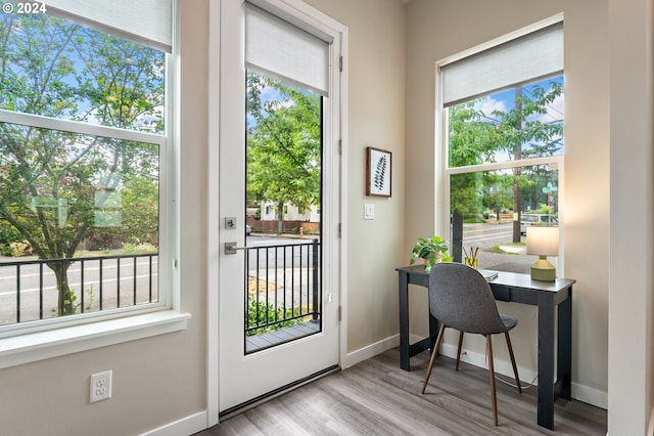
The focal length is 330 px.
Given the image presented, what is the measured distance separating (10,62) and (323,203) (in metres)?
1.76

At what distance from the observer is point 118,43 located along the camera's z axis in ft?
5.22

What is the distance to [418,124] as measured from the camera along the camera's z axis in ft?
9.62

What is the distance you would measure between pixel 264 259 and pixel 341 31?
1805mm

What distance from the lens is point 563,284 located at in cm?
199

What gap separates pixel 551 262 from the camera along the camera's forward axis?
224 centimetres

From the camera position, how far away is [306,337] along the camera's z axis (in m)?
2.31

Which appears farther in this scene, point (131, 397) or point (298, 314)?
point (298, 314)

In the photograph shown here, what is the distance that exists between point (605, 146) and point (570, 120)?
0.27 meters

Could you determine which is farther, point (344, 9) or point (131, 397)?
point (344, 9)

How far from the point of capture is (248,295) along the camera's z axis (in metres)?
2.06

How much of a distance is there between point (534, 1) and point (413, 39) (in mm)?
976

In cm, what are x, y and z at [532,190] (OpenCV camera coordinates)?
(147, -19, 233)

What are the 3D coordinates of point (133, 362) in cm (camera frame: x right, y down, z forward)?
(-92, 68, 155)

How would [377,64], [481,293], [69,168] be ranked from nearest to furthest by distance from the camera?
[69,168]
[481,293]
[377,64]

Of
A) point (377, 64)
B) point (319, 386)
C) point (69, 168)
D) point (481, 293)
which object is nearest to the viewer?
point (69, 168)

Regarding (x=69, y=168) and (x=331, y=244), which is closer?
(x=69, y=168)

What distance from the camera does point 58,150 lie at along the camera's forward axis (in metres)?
1.45

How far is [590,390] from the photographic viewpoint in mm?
2043

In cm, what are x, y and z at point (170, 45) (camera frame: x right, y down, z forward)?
(-81, -89, 169)

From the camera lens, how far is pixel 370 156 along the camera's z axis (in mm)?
2693

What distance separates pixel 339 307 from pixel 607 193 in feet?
6.19

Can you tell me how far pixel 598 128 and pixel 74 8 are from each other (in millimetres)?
2862
